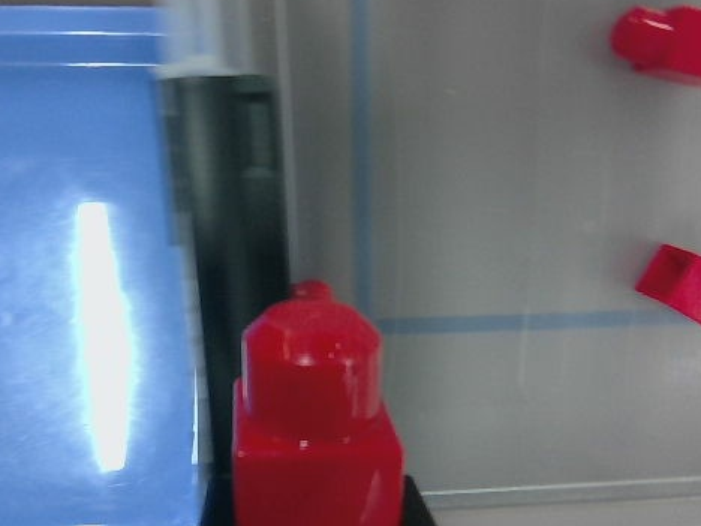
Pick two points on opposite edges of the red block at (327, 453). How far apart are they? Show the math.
Real span ≈ 3.1 cm
Edge pixels: (234, 453), (402, 453)
Apparent span = 402 − 234 = 168 px
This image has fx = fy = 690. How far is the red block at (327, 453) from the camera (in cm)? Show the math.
Depth = focal length × real span ÷ apparent span = 690 × 3.1 ÷ 168 = 12.7 cm
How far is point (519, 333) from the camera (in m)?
0.407
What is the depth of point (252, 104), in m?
0.212
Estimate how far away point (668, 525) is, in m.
0.434
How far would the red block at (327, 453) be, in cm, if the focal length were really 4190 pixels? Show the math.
Depth = focal length × real span ÷ apparent span = 4190 × 3.1 ÷ 168 = 77.3 cm
